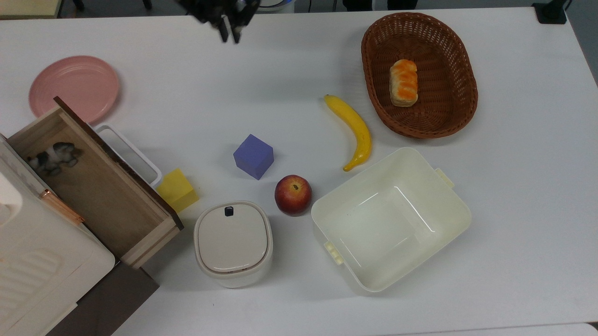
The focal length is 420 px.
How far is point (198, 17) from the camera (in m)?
0.636
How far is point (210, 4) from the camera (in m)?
0.603
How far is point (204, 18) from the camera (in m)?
0.637
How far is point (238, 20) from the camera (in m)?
0.636
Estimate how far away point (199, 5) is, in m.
0.641
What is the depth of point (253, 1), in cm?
58.8
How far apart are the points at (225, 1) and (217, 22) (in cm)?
5.9
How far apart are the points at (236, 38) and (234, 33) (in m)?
0.013
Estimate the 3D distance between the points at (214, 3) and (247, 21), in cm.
5.3
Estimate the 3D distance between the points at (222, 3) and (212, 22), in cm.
5.6
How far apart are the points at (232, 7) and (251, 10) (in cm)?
3.5
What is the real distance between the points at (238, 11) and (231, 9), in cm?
3.1
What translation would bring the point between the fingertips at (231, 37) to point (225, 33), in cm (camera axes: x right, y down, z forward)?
-0.8, -0.5, -0.6
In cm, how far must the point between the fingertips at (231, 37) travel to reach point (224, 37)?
1.5
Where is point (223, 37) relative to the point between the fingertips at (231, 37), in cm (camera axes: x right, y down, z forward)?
-1.1, 0.4, -1.4
